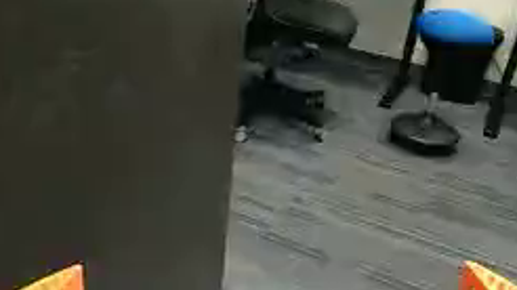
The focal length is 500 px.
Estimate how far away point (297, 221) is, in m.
1.73
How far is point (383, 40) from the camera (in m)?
3.11
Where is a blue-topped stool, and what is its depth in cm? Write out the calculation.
Position in the image: (457, 28)
Opposite edges: (411, 150), (467, 12)
Size in pixels = √((467 - 411)² + (150 - 12)²) = 149 px
True size ≈ 61.7 cm
Distance = focal length · true size / size in pixels = 500 · 61.7 / 149 = 207.0 cm
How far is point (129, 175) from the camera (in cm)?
44.5
